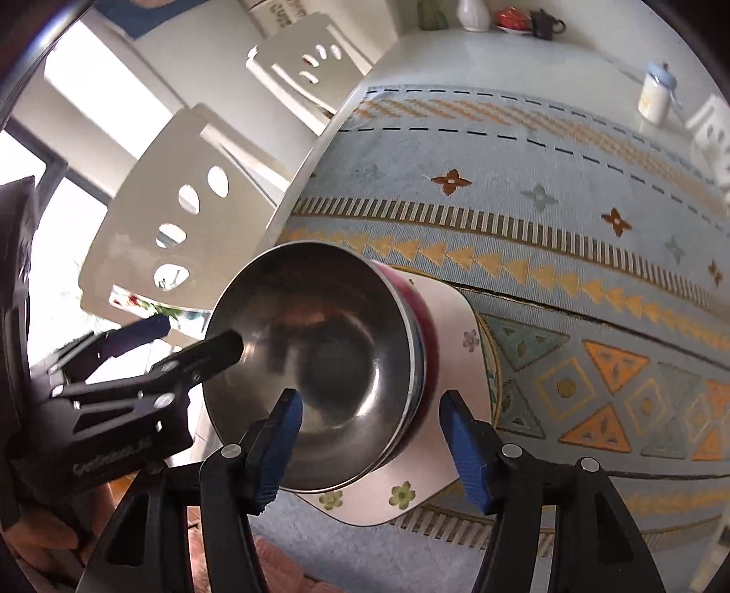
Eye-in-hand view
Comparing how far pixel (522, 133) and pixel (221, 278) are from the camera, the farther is pixel (221, 278).
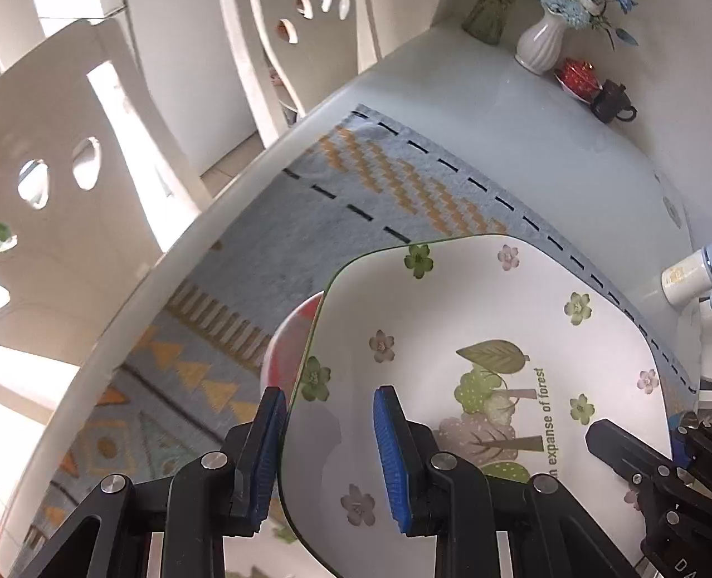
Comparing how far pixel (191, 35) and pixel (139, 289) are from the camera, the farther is pixel (191, 35).
